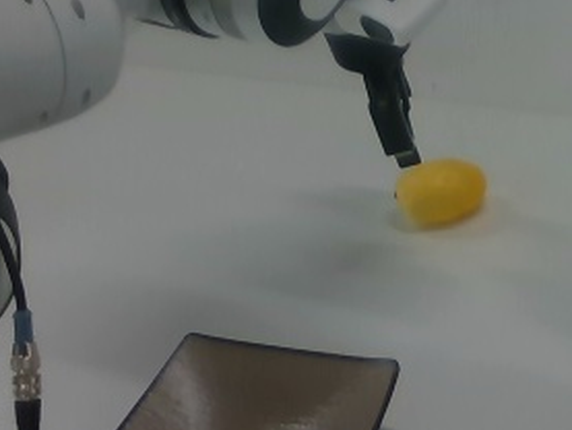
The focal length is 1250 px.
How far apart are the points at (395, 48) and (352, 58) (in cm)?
3.9
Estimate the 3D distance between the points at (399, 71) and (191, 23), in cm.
22.3
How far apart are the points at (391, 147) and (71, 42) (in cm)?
43.2
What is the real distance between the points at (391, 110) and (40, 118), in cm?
40.5
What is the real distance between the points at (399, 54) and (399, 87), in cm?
4.1
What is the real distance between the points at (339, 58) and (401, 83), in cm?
6.4
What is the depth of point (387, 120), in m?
1.109
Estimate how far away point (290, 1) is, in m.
0.929
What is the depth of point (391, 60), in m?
1.100
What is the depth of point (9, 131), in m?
0.733
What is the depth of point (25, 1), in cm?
72.4
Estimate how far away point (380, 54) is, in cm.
109.0
